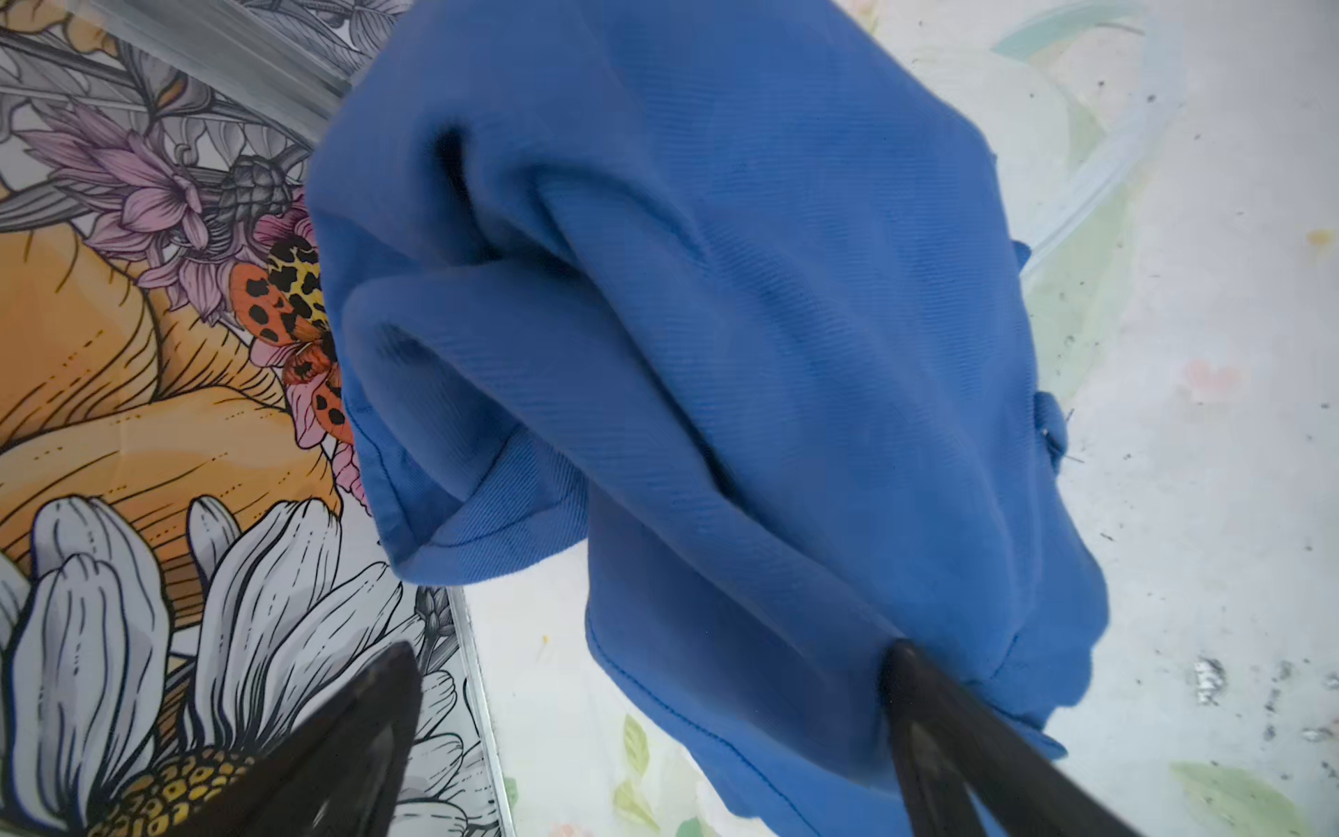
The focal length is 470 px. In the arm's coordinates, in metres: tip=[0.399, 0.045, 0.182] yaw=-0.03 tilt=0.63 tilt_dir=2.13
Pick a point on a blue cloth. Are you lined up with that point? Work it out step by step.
Blue cloth: pixel (741, 181)
Going straight down, the gripper lands at: (767, 520)
Error right in the image ≈ 0.019 m (as if seen from straight overhead; perspective puts the point's pixel left of the landing spot)
Error up in the image ≈ 0.092 m
Image right, in the arm's axes = (cos(yaw), sin(yaw)) = (cos(-0.03), sin(-0.03)) = (1.000, -0.030)
Image up, in the arm's axes = (-sin(yaw), cos(yaw)) = (0.030, 1.000)
Move = error right × image right + error up × image up = 0.019 × (1.000, -0.030) + 0.092 × (0.030, 1.000) = (0.022, 0.091) m
New position = tip + move = (0.399, 0.045) + (0.022, 0.091) = (0.421, 0.136) m
Distance to move = √(0.022² + 0.091²) = 0.094 m
Lined up (within 0.02 m)? 0.094 ≥ 0.02, so no
